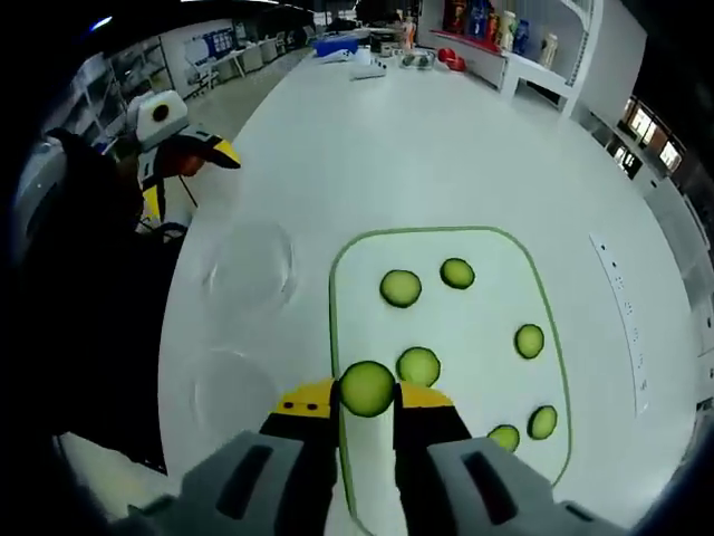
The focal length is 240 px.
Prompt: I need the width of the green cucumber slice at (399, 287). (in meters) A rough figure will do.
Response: 0.03 m

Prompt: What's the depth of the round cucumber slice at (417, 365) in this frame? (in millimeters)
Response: 161 mm

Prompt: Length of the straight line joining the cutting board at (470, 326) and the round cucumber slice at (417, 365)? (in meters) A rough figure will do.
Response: 0.06 m

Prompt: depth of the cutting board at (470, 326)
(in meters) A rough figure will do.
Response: 0.18 m

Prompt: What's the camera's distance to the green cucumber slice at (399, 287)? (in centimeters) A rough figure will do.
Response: 19 cm

